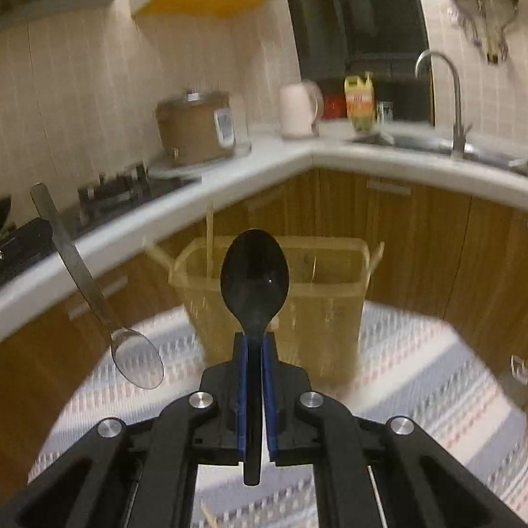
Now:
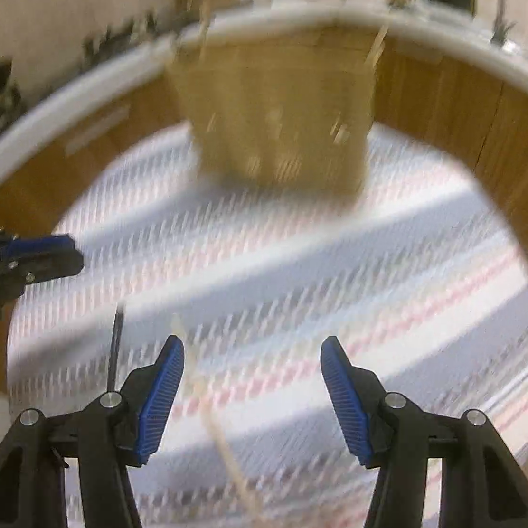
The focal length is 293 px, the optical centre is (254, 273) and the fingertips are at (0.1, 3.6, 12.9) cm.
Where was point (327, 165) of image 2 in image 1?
[324, 359]
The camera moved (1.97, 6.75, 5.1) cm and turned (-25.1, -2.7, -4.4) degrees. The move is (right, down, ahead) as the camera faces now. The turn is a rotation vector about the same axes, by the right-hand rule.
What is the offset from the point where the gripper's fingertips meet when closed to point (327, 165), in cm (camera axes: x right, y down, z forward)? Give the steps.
In image 1: (324, 359)
Lens distortion: too large to triangulate
Depth ≈ 25.1 cm
Right of the camera ≈ 6.7 cm
Down from the camera ≈ -9.9 cm
From the fingertips = (right, down, depth) - fingertips = (6.7, -9.9, 25.1) - (0.1, 3.6, 12.9) = (6.6, -13.5, 12.2) cm
Would the fingertips close on that exact spot? no
